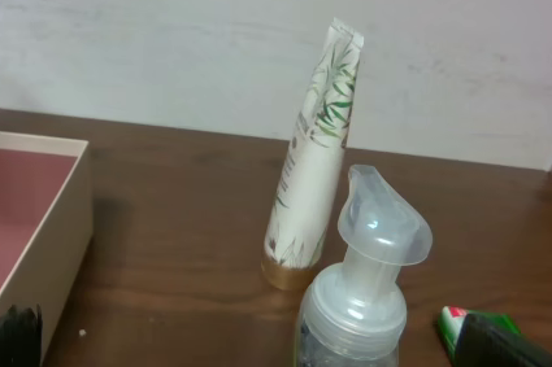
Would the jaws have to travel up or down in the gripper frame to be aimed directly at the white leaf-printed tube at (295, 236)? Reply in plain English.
In gripper coordinates, the vertical direction toward the white leaf-printed tube at (295, 236) is down.
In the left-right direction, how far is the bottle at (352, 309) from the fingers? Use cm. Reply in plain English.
Measured left/right from the fingertips, the bottle at (352, 309) sits 4.1 cm right.
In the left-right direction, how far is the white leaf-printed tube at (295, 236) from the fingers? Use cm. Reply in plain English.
Measured left/right from the fingertips, the white leaf-printed tube at (295, 236) sits 3.6 cm right.
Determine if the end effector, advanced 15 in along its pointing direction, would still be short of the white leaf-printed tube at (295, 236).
Nope.
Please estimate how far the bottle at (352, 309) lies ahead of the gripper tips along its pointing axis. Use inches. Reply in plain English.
Looking down the gripper's axis, the fingertips are behind the bottle at (352, 309) by 2.4 in.
